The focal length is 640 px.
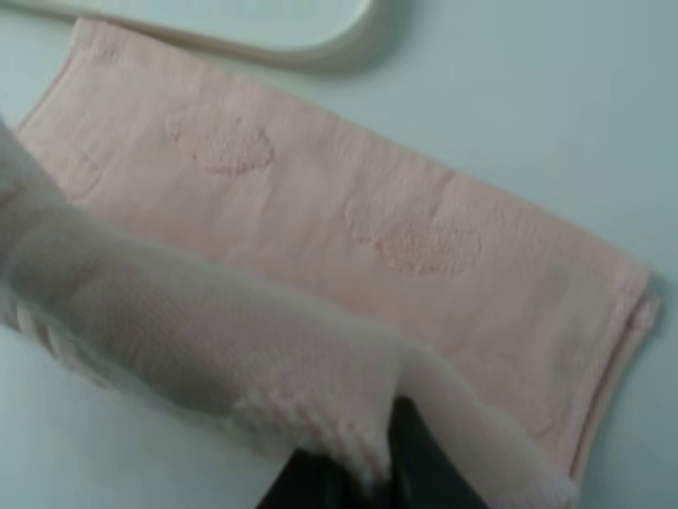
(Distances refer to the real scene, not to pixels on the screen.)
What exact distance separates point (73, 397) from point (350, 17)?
182 millimetres

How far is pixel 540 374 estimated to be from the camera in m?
0.212

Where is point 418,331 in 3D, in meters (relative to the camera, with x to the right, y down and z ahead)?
(0.025, 0.024, 0.210)

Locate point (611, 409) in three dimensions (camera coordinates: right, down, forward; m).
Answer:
(0.091, 0.052, 0.221)

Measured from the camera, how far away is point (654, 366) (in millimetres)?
225

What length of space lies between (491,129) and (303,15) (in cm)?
9.2

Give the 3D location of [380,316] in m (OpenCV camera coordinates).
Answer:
(0.013, 0.020, 0.214)

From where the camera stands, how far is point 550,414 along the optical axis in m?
0.208

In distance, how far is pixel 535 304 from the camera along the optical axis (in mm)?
222

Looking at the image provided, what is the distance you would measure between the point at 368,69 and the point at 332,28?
2.4 centimetres

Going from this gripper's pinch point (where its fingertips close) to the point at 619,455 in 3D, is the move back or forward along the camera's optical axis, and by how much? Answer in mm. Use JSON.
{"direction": "back", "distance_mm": 27}

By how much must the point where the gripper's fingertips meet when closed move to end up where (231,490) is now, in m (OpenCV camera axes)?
(-0.038, 0.046, 0.090)

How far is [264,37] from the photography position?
0.879ft

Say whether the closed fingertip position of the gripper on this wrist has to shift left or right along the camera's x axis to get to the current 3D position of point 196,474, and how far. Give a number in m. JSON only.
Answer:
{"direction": "left", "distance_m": 0.050}

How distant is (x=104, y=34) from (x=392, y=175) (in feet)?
0.473

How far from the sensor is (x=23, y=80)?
0.268 m

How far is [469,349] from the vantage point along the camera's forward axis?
20.7 centimetres

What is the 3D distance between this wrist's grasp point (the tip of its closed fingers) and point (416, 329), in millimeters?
93

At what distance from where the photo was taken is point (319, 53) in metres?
0.266

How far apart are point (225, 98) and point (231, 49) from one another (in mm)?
30

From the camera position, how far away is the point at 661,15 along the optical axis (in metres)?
0.268
